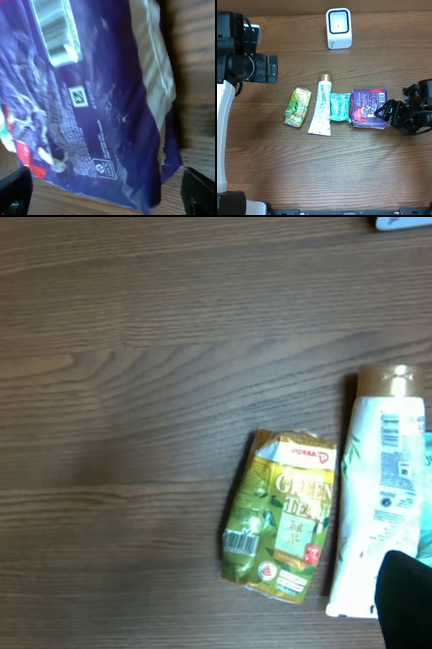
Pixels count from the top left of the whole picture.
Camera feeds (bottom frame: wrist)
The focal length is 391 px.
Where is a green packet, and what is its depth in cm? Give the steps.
Location: (282, 531)
Edges: (256, 590), (303, 432)
Span in pixels = sqrt((303 - 256)**2 + (590 - 432)**2) = 165 px
Actual span ~ 12.8 cm
Distance from the camera = focal length * actual span / span in pixels = 391 * 12.8 / 165 = 30.3 cm
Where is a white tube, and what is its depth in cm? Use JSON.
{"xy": [382, 505], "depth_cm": 30.9}
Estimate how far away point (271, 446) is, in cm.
30.1
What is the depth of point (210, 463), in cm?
35.3
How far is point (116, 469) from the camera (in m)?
0.36
